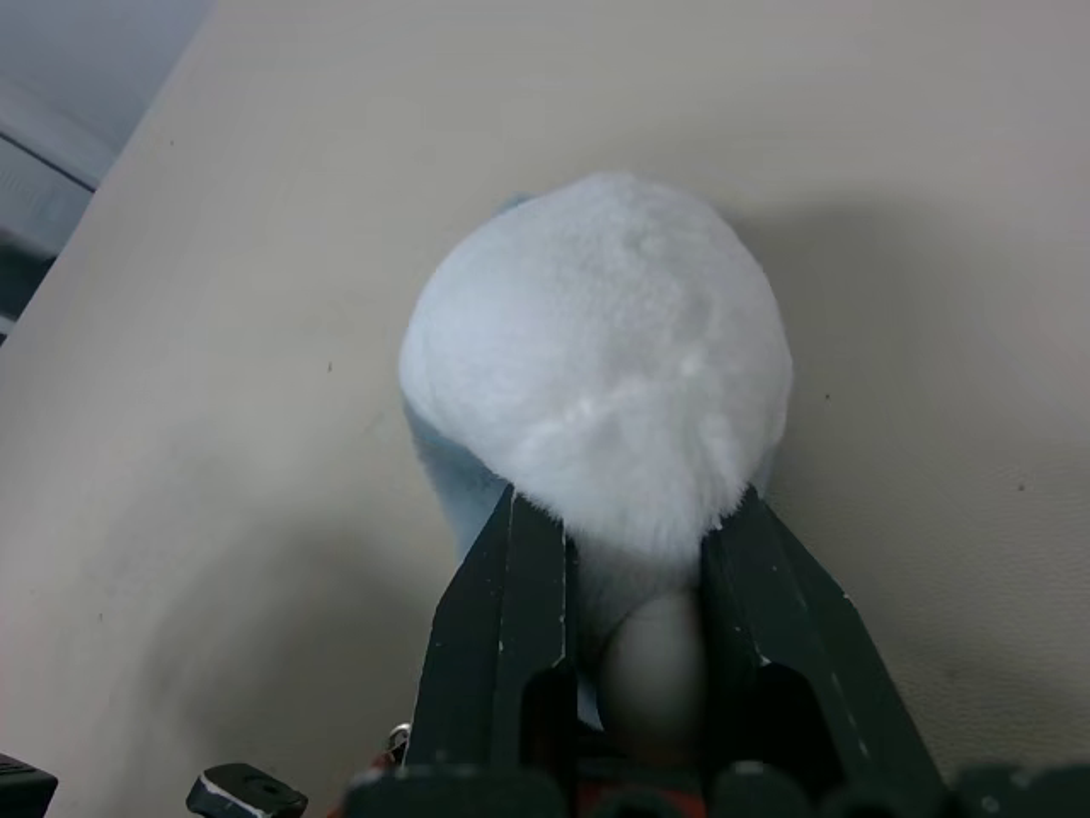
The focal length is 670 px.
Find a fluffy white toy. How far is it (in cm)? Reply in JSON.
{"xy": [596, 348], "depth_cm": 7.1}
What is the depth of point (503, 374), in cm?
7.4
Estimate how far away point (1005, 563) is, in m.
0.10
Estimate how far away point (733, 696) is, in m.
0.06
